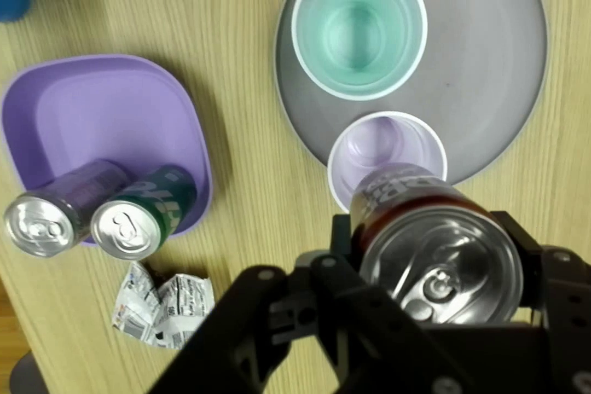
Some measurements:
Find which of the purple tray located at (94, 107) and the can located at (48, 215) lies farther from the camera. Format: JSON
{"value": "purple tray"}
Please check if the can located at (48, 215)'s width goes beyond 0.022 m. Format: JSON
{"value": true}
